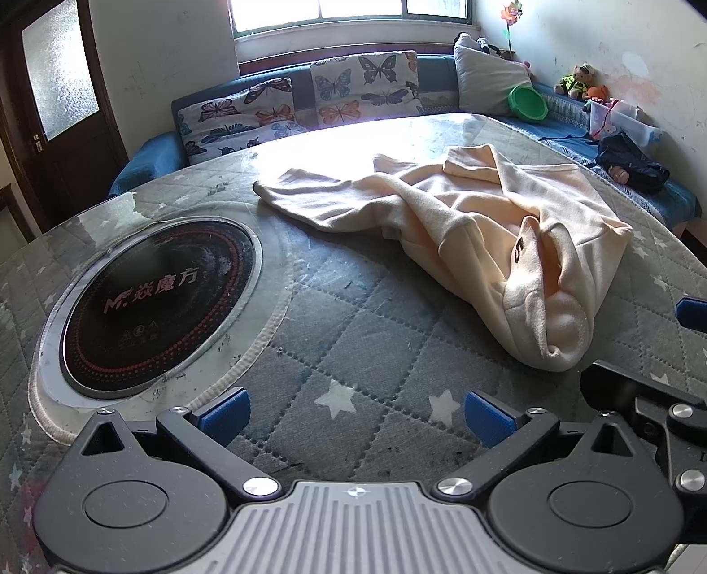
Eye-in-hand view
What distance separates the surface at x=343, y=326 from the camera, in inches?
Estimated at 8.6 in.

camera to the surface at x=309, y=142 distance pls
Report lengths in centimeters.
50.4 cm or so.

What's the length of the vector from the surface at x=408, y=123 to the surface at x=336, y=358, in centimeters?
roughly 50.0 cm

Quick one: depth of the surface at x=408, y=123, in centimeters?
54.8 cm, roughly.

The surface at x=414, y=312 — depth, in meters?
Approximately 0.221 m.

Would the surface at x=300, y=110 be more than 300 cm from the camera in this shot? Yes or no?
No.

